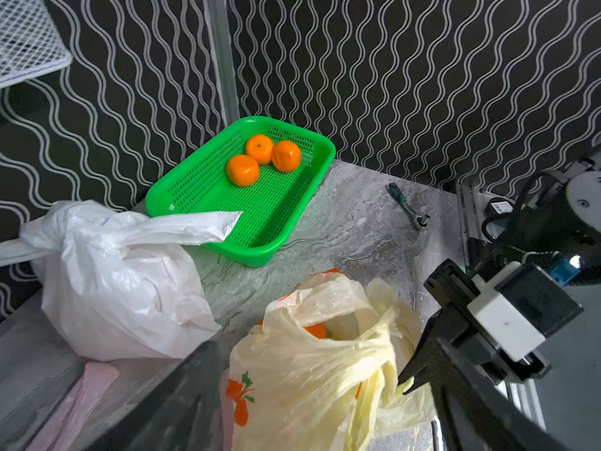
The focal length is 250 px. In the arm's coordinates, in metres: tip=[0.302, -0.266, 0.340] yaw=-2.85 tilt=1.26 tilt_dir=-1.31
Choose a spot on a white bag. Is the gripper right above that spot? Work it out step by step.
White bag: at (126, 306)
Spot straight below the gripper: (303, 448)
Offset right in the image ~ -0.205 m
Offset up in the image ~ 0.099 m
Image right, in the arm's axes = (cos(yaw), sin(yaw)) = (cos(-2.85), sin(-2.85)) = (-0.958, -0.287)
Image up, in the arm's axes = (-sin(yaw), cos(yaw)) = (0.287, -0.958)
Move = offset right * image right + offset up * image up = -0.205 * (-0.958, -0.287) + 0.099 * (0.287, -0.958) = (0.225, -0.036) m
Goal = tip + move = (0.302, -0.266) + (0.225, -0.036) = (0.527, -0.302) m
Length of the move = sqrt(0.225**2 + (-0.036)**2) = 0.228 m
Lined up (within 0.02 m)? 0.228 >= 0.02, so no
